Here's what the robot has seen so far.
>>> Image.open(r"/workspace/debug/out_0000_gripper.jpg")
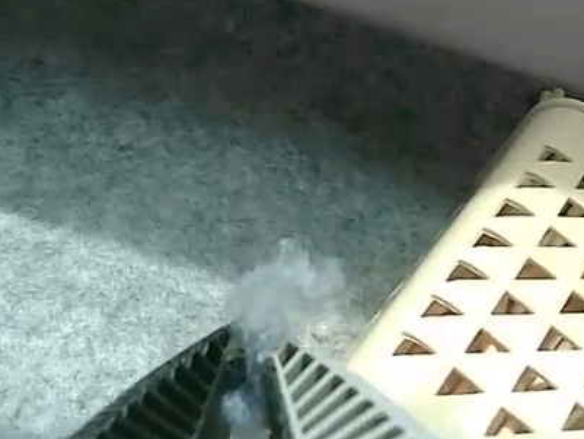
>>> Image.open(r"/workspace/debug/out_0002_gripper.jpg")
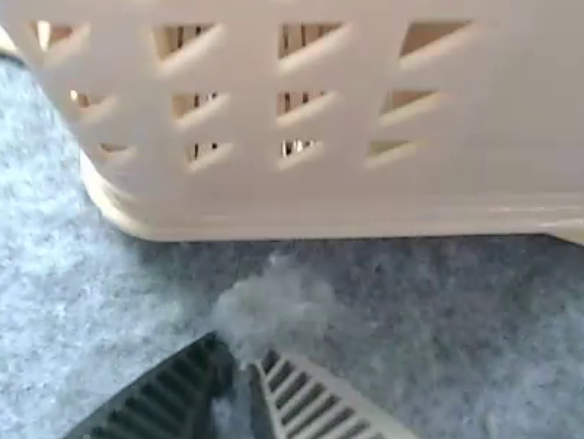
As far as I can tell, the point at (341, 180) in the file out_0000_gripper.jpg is 31.1 centimeters from the camera.
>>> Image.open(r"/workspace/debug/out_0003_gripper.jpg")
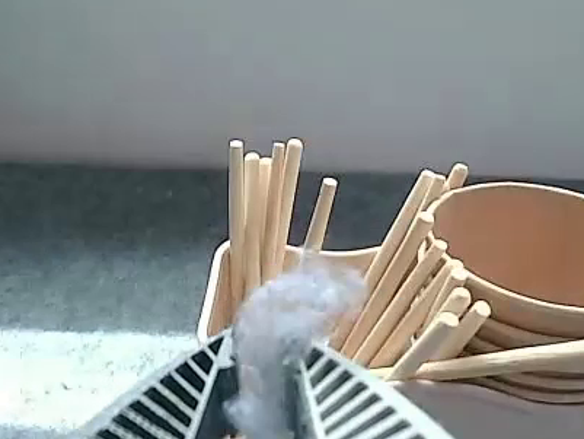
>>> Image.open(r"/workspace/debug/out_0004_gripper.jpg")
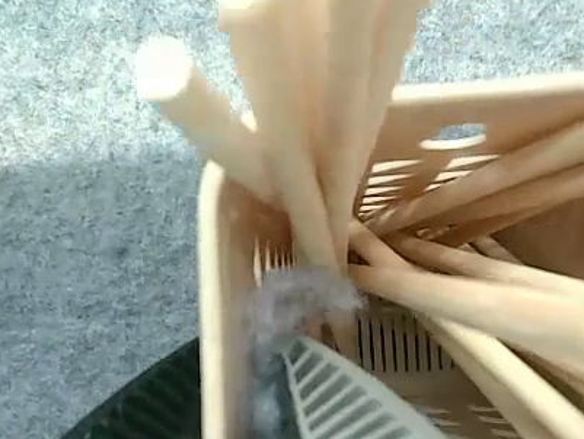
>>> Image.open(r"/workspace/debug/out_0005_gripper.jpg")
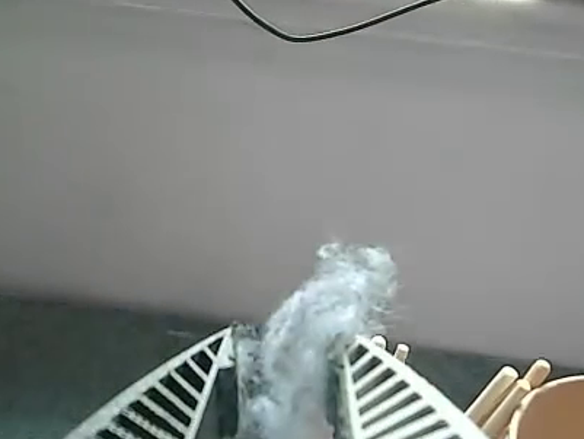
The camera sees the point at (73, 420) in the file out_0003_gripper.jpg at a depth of 35.9 centimeters.
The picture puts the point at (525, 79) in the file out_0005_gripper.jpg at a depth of 37.6 centimeters.
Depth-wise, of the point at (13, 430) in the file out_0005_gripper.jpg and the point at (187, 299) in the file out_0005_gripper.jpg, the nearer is the point at (13, 430) in the file out_0005_gripper.jpg.
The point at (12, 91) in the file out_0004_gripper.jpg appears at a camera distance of 25.4 centimeters.
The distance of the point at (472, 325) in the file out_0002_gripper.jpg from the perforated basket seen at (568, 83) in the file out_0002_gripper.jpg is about 7.1 centimeters.
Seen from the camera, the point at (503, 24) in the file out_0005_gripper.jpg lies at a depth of 33.4 centimeters.
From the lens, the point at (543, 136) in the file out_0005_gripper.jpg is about 39.6 centimeters away.
